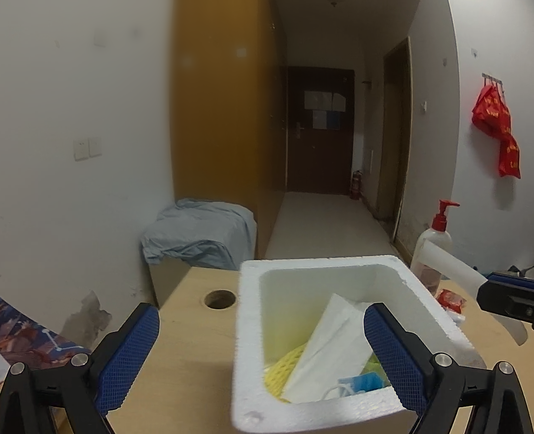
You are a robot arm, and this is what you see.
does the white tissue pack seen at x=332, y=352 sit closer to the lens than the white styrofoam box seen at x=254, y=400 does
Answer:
nope
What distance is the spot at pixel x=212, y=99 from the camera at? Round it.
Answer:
1.5 m
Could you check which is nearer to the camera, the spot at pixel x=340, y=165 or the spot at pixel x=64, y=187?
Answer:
the spot at pixel x=64, y=187
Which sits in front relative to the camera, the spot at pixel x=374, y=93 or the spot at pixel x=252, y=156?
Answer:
the spot at pixel x=252, y=156
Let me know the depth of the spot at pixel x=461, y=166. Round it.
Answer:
1.3 m
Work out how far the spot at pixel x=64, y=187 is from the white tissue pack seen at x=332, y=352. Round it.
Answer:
1.0 m
